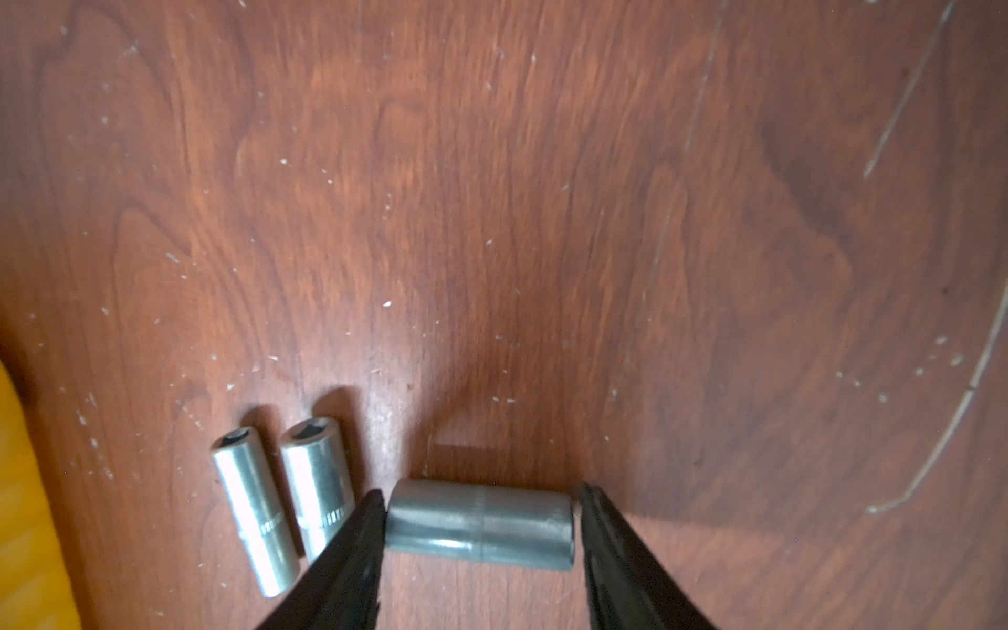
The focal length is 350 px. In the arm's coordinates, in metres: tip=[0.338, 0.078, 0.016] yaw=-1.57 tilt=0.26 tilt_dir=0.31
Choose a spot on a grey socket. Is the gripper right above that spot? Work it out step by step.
Grey socket: at (479, 523)
Spot straight below the gripper: (493, 512)
Gap right in the image ~ -0.003 m
Gap up in the image ~ 0.003 m
Image right, in the arm's axes = (cos(yaw), sin(yaw)) = (cos(-1.57), sin(-1.57)) = (0.001, -1.000)
Image up, in the arm's axes = (-sin(yaw), cos(yaw)) = (1.000, 0.001)
Move = gap right * image right + gap up * image up = -0.003 * (0.001, -1.000) + 0.003 * (1.000, 0.001) = (0.003, 0.003) m
New position = tip + move = (0.338, 0.078) + (0.003, 0.003) = (0.341, 0.081) m
Distance to move = sqrt(0.003**2 + 0.003**2) = 0.004 m
Lined up (within 0.02 m)? 0.004 < 0.02, so yes
